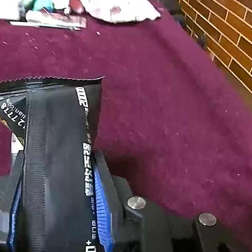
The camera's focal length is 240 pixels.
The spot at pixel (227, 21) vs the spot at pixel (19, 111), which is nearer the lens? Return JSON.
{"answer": "spot at pixel (19, 111)"}
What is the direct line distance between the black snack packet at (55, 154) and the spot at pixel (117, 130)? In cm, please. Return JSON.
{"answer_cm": 14.8}
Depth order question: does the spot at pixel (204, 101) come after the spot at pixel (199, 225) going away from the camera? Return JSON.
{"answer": true}
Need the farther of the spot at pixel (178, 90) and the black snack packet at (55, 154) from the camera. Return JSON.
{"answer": "spot at pixel (178, 90)"}
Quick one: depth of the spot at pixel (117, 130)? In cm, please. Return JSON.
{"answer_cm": 24.7}
